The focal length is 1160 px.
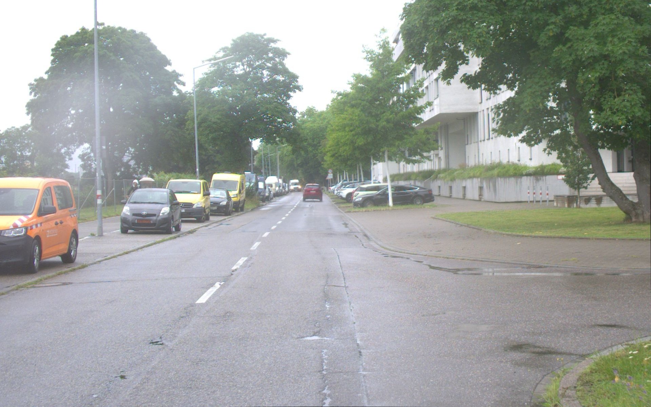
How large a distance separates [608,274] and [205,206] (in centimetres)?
3272

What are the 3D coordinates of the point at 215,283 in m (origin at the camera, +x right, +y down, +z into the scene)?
(-1.68, 1.31, 18.12)

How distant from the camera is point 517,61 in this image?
1222 inches

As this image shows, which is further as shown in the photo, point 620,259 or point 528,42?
point 528,42

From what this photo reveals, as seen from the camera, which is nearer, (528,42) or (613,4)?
(613,4)

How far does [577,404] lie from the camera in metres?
7.85

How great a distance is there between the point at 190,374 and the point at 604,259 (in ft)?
44.1

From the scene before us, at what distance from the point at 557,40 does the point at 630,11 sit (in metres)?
1.86

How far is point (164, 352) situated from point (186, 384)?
1723 millimetres

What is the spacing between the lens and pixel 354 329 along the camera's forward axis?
12.3 meters

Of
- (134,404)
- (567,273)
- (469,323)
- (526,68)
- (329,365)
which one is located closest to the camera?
(134,404)

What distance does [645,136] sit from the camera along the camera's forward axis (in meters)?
28.5

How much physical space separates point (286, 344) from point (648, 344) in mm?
3331

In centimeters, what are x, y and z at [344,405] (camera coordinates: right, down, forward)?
(15, 141, 797)

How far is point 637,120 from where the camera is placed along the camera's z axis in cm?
2677

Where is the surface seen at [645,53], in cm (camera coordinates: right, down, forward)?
(749, -335, 2697)

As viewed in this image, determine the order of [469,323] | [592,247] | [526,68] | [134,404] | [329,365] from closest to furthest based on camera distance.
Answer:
[134,404], [329,365], [469,323], [592,247], [526,68]

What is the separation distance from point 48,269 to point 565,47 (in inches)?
561

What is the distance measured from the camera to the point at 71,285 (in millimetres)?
18686

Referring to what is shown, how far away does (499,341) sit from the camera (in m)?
11.3

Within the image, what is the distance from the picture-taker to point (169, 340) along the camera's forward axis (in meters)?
11.4

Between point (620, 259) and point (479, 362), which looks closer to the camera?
point (479, 362)

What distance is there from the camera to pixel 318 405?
800 centimetres
